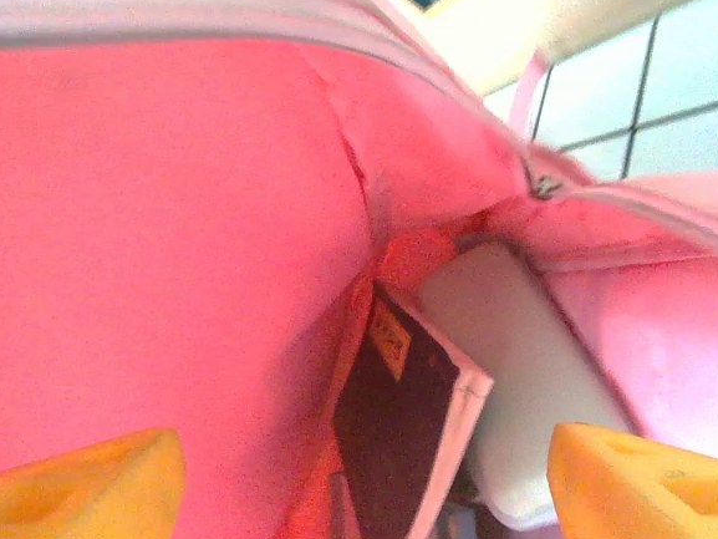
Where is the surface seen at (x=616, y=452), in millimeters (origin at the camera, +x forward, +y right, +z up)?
(77, 40, -29)

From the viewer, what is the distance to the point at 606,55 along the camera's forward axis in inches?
16.34

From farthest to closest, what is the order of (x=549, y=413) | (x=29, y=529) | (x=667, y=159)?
(x=667, y=159), (x=549, y=413), (x=29, y=529)

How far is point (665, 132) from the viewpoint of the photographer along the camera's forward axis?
34.1cm

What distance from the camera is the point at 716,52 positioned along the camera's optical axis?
330mm

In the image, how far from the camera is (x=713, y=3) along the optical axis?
0.346 meters

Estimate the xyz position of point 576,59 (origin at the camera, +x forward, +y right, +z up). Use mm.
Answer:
(444, 197, 191)

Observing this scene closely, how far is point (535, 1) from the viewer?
0.433 meters

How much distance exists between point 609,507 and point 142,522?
7.2 cm

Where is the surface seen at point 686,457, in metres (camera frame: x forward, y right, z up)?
(0.074, 0.049, -0.028)

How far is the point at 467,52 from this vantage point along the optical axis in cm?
51.9

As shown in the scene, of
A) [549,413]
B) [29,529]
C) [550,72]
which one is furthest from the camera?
[550,72]

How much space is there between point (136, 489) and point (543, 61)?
0.519m

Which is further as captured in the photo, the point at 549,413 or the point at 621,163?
the point at 621,163

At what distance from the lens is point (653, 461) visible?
0.073 metres

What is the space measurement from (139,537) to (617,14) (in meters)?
0.492

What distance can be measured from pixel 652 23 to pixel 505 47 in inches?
5.52

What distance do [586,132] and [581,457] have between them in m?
0.384

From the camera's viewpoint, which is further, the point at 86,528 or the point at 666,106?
the point at 666,106

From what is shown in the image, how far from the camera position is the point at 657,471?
7.0cm

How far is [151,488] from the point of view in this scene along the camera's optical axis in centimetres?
8.1

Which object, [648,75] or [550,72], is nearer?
[648,75]
